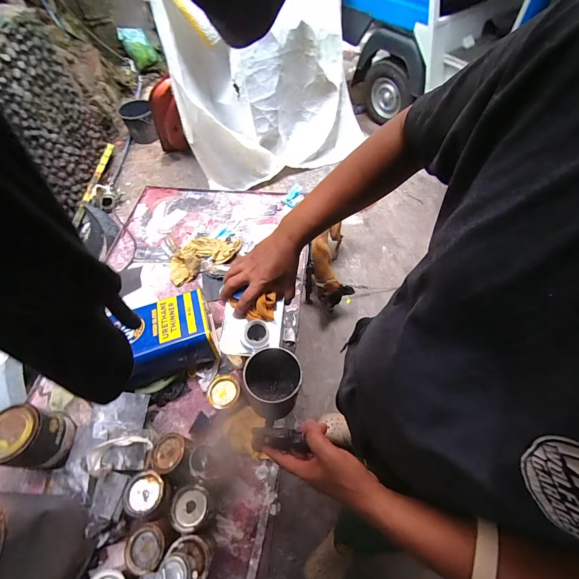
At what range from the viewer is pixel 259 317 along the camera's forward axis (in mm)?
550

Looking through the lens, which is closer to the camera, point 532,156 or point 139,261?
point 532,156

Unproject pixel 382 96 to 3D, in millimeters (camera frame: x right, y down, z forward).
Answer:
(697, -1451, 2349)

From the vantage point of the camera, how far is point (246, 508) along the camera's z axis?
24.26 inches

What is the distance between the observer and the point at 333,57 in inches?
79.85

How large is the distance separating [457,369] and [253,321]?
0.34 metres

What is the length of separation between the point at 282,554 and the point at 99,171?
2627mm

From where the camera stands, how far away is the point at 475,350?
0.912ft

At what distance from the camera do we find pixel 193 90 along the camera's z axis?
1.75m

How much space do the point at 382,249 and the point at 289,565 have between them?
1542 mm

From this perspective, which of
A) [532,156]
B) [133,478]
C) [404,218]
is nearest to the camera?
[532,156]

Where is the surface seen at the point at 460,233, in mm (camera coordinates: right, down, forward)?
(157, -51, 287)

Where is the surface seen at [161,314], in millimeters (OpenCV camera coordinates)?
(-302, 60, 736)

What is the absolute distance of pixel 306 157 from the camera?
2.28m

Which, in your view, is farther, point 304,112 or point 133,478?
point 304,112

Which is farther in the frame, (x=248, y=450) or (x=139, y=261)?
(x=139, y=261)

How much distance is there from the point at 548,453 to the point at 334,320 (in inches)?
54.25

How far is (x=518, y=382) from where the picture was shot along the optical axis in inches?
9.63

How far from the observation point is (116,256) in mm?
995

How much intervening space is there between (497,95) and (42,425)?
84.4 cm

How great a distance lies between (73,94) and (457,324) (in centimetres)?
283.0

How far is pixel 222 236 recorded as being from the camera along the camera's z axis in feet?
3.32

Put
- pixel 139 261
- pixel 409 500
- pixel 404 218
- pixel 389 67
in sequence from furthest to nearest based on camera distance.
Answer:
pixel 389 67
pixel 404 218
pixel 139 261
pixel 409 500
